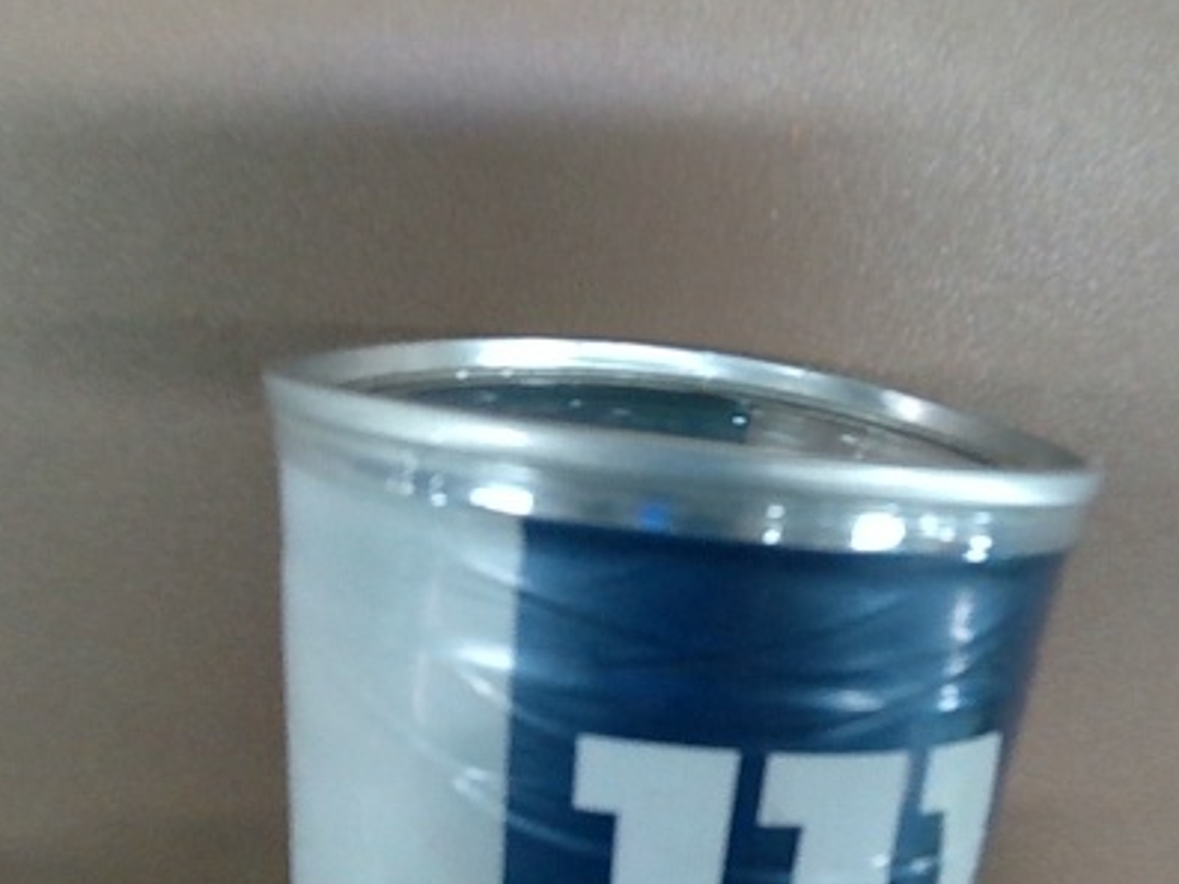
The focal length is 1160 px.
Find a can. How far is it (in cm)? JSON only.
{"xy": [665, 626], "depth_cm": 8.6}
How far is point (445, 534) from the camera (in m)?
0.09
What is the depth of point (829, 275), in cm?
14.3
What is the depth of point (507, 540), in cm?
8.6
